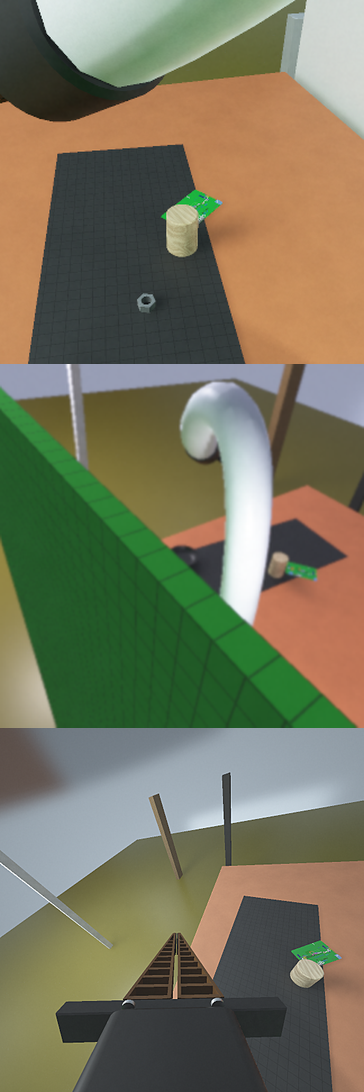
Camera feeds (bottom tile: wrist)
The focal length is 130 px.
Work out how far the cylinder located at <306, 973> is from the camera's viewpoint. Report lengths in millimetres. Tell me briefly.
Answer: The depth of the cylinder located at <306, 973> is 278 millimetres.
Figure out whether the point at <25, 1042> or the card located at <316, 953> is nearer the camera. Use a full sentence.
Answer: Depth-wise, of the card located at <316, 953> and the point at <25, 1042>, the nearer is the card located at <316, 953>.
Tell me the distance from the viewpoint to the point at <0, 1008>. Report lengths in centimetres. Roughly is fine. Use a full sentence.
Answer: In this image, the depth of the point at <0, 1008> is roughly 153 centimetres.
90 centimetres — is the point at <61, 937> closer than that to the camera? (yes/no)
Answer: No
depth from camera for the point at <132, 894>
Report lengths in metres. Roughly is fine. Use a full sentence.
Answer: Looking through the camera, the point at <132, 894> is about 2.52 metres away.
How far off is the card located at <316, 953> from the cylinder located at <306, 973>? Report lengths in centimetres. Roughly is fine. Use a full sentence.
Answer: The 3D distance between the cylinder located at <306, 973> and the card located at <316, 953> comes to 12 centimetres.
